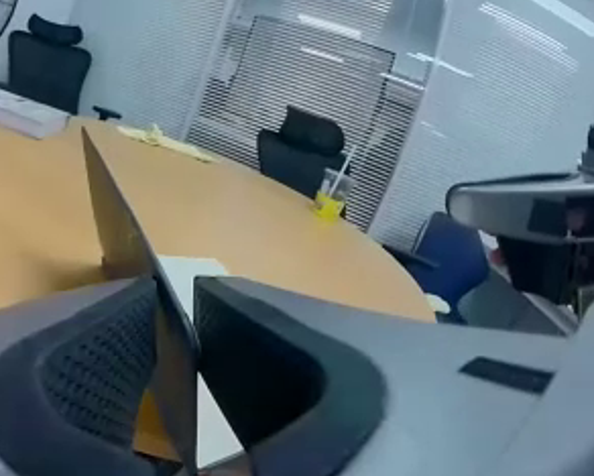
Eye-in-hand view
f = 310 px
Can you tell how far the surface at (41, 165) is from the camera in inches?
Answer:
14.3
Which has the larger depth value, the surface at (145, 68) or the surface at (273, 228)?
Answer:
surface at (145, 68)
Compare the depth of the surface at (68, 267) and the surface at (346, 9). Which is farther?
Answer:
surface at (346, 9)
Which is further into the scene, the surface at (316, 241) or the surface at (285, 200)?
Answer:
surface at (285, 200)
